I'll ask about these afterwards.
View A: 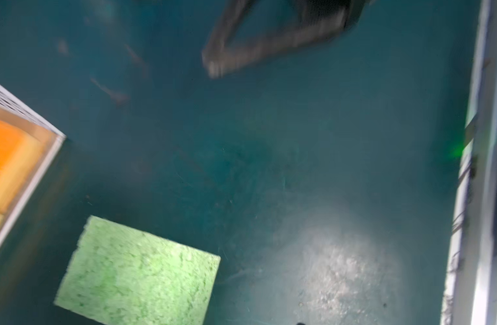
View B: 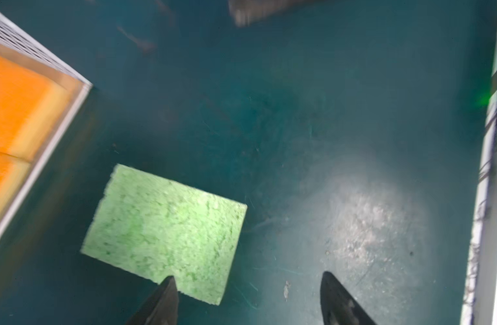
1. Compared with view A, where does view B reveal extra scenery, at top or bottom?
bottom
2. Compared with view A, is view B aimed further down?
yes
